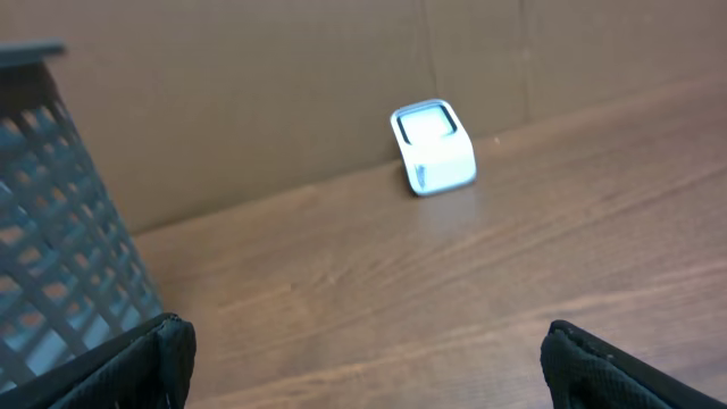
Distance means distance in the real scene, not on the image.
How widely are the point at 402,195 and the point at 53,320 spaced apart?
1.299ft

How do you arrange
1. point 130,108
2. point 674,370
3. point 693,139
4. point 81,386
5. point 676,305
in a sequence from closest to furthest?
1. point 81,386
2. point 674,370
3. point 676,305
4. point 693,139
5. point 130,108

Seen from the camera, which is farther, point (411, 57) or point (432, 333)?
point (411, 57)

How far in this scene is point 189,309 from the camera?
422 mm

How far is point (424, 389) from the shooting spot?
269 millimetres

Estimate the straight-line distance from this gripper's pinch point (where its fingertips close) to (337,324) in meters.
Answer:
0.26

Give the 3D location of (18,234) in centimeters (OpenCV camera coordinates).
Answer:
(-20.4, 1.7, 21.5)

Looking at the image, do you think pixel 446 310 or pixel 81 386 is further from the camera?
pixel 446 310

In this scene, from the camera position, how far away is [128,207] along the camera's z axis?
2.172 feet

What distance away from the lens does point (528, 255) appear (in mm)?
359

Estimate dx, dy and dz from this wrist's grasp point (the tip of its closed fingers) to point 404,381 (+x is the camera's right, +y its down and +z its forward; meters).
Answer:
(0.031, 0.099, 0.183)

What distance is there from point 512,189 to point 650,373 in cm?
42.5

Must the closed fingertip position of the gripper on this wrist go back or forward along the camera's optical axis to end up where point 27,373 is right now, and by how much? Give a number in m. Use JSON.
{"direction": "forward", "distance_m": 0.108}

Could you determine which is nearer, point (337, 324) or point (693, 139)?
point (337, 324)

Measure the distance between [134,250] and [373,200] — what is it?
304mm

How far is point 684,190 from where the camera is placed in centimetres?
38.1

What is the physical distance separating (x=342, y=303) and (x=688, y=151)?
0.45 metres

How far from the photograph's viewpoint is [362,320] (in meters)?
0.34

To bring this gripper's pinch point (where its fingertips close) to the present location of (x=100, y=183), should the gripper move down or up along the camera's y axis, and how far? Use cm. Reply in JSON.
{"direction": "up", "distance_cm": 5.3}

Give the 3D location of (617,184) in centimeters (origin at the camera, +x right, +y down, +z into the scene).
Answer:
(28.8, -2.5, 41.8)

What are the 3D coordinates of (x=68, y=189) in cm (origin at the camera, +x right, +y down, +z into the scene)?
(-21.7, -1.2, 26.7)

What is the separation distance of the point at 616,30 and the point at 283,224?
59.3 cm

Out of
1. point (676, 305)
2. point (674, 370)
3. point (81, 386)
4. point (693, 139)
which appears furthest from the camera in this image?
point (693, 139)

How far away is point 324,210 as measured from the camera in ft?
1.80

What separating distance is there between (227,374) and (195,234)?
0.32 meters

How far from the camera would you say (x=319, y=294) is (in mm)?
388

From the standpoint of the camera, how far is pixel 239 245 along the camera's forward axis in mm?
521
